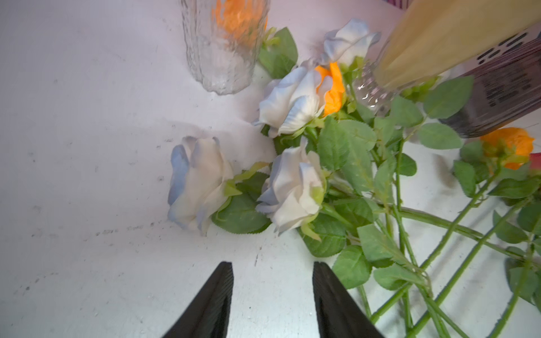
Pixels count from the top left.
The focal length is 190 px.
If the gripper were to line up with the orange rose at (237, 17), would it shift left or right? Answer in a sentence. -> The side of the gripper that the orange rose at (237, 17) is on is the left.
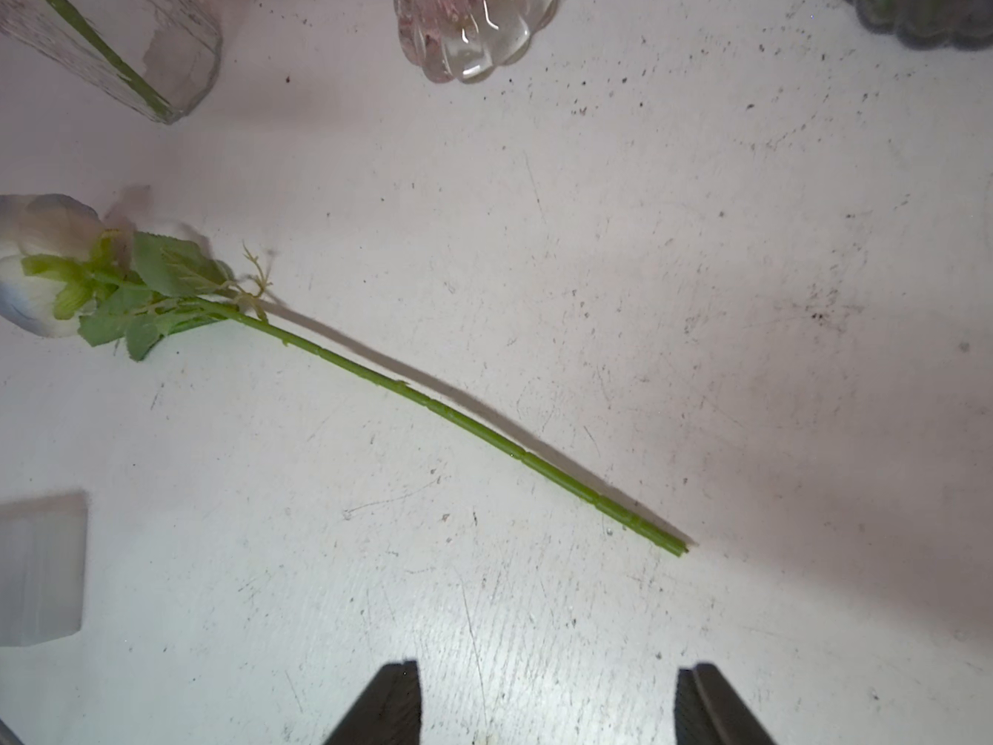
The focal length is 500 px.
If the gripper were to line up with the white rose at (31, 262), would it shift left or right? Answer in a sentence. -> The side of the gripper that the white rose at (31, 262) is on is the left.
